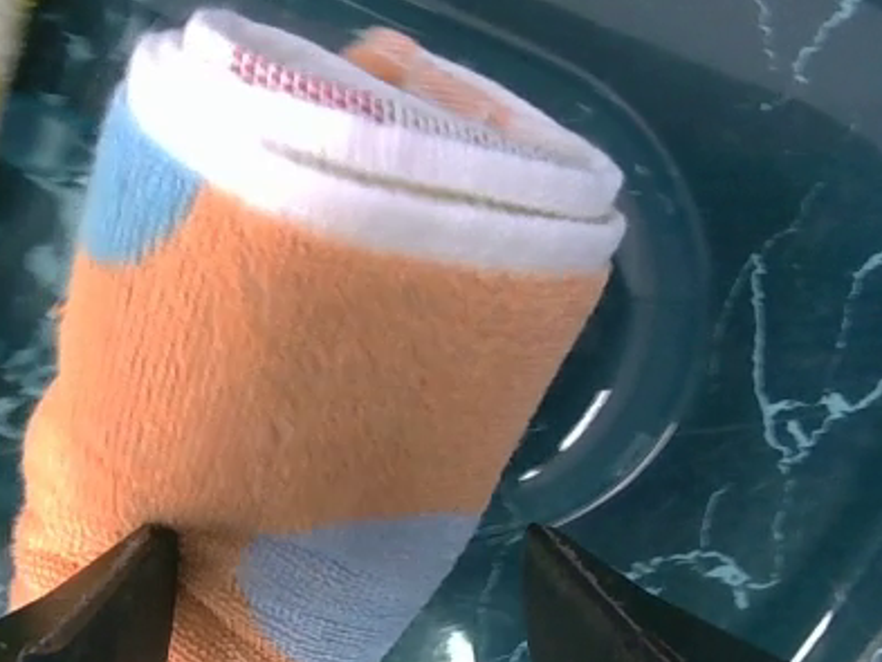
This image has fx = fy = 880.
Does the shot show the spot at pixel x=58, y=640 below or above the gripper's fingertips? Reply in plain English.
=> The spot at pixel x=58, y=640 appears below the gripper's fingertips in the shot.
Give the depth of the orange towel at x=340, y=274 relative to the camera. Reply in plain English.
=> It's about 0.118 m away.
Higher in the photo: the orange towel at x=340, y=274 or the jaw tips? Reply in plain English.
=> The orange towel at x=340, y=274 is higher in the photo.
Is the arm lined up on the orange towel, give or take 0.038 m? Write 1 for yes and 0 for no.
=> 0
